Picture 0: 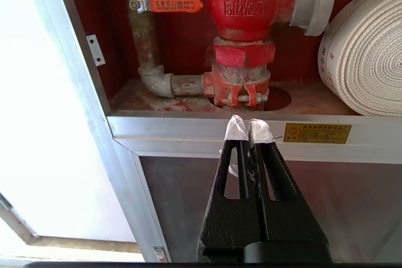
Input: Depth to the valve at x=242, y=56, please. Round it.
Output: It's about 33 cm away.
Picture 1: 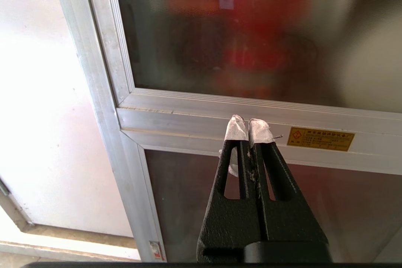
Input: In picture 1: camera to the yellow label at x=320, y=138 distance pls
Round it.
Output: The camera is 35 cm from the yellow label at x=320, y=138.
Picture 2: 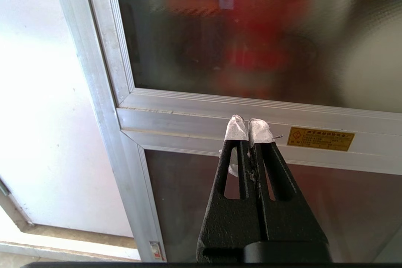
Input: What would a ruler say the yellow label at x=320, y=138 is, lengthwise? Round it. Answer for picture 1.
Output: Probably 9 cm.
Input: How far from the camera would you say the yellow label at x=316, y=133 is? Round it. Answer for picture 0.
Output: Looks like 35 cm.
